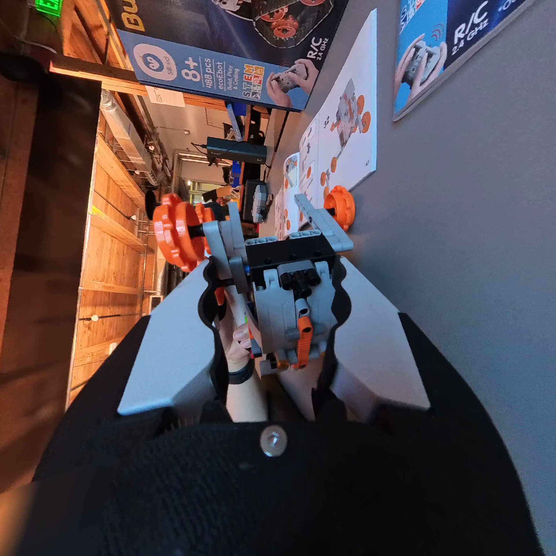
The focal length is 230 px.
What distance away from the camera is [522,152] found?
0.081m

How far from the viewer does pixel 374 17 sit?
17.2 centimetres

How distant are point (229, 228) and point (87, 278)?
5552 mm

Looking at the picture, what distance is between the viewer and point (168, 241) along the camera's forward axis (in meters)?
0.120

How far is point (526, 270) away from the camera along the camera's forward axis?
7.9 centimetres

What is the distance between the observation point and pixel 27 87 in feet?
8.568

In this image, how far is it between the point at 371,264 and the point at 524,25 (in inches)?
4.60

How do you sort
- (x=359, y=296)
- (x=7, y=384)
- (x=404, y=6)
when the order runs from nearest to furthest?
(x=359, y=296) → (x=404, y=6) → (x=7, y=384)

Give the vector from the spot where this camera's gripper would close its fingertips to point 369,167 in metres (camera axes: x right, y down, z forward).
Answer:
(0.068, -0.067, 0.016)

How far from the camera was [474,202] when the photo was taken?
0.097 metres

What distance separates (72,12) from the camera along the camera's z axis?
314.3 cm

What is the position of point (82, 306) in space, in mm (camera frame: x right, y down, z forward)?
(-3635, 536, 4341)

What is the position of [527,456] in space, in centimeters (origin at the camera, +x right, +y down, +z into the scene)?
(8.2, 5.9, 7.7)

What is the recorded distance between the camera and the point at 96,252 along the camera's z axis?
4.698 m

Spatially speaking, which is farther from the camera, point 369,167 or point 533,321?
point 369,167

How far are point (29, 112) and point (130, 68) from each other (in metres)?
3.172

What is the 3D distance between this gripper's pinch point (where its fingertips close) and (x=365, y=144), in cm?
11.4

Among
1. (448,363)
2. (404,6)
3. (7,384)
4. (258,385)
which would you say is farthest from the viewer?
(7,384)

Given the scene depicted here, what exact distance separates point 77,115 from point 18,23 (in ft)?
3.850

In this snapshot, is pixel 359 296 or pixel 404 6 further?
pixel 404 6

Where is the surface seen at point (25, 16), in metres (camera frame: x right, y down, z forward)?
(-2.883, -2.982, 2.661)

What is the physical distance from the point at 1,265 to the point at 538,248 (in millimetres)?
3676

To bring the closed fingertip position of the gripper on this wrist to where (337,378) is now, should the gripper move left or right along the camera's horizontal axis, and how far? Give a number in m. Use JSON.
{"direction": "right", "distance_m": 0.020}

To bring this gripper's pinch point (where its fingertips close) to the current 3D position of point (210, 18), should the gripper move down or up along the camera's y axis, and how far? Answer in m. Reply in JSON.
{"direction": "up", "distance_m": 0.243}

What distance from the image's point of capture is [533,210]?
7.8cm

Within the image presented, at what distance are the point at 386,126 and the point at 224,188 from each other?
378.0 centimetres

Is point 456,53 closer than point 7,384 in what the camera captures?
Yes
